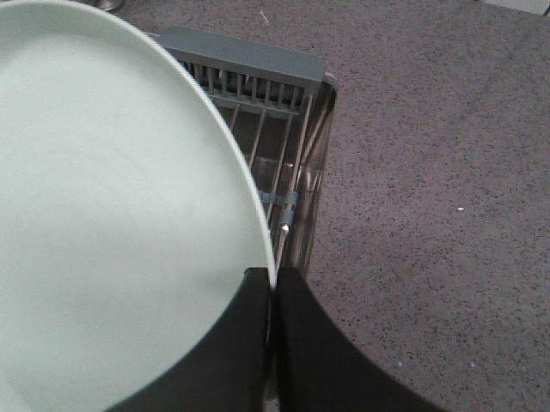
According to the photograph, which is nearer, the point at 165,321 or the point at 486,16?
the point at 165,321

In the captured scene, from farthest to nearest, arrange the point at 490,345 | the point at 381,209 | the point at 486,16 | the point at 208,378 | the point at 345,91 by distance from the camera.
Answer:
the point at 486,16 > the point at 345,91 > the point at 381,209 > the point at 490,345 > the point at 208,378

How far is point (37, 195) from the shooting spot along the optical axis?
0.148 metres

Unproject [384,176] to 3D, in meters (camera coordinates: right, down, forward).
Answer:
(0.111, -0.017, 0.435)

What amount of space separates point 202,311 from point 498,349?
326mm

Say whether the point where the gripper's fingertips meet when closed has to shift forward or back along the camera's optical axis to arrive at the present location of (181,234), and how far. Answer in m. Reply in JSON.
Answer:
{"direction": "forward", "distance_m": 0.021}

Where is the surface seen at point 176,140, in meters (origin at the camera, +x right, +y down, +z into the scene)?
(-0.033, -0.017, 0.141)

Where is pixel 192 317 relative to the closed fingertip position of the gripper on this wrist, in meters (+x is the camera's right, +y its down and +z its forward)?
(-0.027, 0.011, 0.020)

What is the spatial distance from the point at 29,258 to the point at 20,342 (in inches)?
1.18

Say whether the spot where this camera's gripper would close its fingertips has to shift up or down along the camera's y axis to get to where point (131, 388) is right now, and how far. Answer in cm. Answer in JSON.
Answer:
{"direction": "down", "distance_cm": 3.5}

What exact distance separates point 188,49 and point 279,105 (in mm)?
125

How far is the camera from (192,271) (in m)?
0.141

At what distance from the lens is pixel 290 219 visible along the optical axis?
16.44 inches

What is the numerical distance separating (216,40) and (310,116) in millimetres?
138

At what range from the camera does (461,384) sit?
353mm

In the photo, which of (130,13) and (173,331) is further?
(130,13)

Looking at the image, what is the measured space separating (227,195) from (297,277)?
0.136ft

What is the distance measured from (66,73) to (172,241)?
0.217 feet

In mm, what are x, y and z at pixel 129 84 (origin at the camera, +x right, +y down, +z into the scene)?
(-48, -36, 140)

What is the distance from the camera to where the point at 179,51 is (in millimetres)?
485

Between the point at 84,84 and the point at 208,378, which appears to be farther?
the point at 84,84

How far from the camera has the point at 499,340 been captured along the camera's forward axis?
371 millimetres

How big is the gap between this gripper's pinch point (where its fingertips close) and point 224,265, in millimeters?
25

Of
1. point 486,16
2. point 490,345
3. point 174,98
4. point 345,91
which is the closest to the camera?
point 174,98

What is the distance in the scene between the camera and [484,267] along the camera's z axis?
400mm

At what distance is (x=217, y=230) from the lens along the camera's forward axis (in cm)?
13.9

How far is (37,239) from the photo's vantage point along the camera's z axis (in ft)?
0.489
